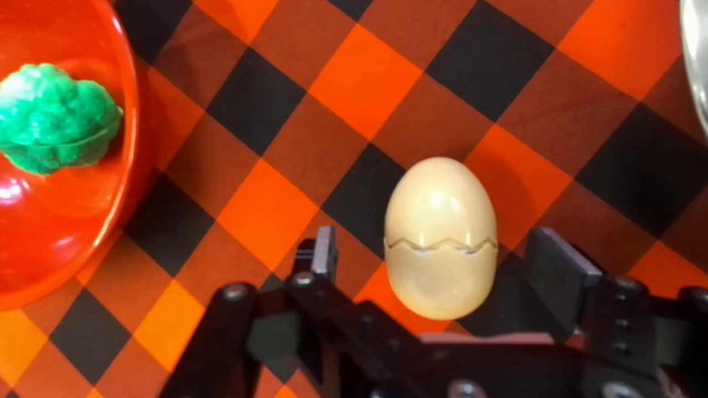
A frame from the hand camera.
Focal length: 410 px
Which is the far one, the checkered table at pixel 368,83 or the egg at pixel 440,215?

checkered table

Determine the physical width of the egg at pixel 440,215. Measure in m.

0.044

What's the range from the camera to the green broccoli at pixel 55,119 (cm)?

18.4

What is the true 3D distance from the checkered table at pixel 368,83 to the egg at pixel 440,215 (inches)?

3.2

